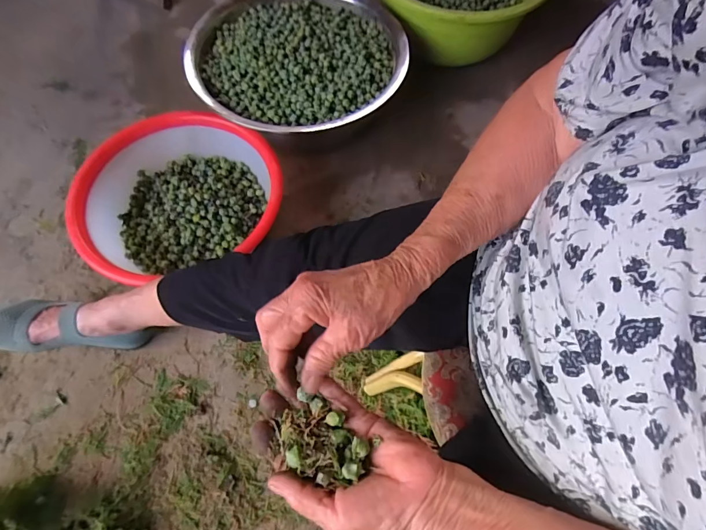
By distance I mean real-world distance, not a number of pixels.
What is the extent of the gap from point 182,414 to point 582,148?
67.4cm

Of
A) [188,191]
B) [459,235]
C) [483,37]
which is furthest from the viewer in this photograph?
[483,37]

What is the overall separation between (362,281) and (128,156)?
2.375 ft

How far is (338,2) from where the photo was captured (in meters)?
0.937

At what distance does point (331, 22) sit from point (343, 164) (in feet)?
1.049

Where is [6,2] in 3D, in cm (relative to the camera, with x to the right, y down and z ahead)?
(-98.4, -74.5, 113.0)

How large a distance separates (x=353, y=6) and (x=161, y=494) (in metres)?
1.044

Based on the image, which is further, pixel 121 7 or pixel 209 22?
pixel 121 7

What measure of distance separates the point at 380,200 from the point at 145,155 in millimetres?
490

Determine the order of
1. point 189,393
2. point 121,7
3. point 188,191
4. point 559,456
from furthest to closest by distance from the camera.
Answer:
point 121,7 > point 188,191 > point 189,393 > point 559,456

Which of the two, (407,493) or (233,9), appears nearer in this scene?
(407,493)

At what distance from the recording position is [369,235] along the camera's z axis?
0.472m

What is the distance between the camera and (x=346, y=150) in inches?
34.94

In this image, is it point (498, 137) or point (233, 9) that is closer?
point (498, 137)

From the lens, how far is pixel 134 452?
631mm

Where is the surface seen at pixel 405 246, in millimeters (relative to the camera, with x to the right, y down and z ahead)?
(40, -14, 307)

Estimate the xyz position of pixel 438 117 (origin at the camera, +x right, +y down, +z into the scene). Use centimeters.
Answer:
(20.3, -35.0, 94.5)

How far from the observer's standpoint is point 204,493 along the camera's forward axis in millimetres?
614

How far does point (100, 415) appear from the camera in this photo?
25.95 inches

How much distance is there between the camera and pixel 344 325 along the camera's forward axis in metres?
0.277

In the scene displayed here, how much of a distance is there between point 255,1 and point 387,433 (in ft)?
3.316

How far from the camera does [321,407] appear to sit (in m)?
0.308

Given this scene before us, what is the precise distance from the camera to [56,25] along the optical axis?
3.708 feet
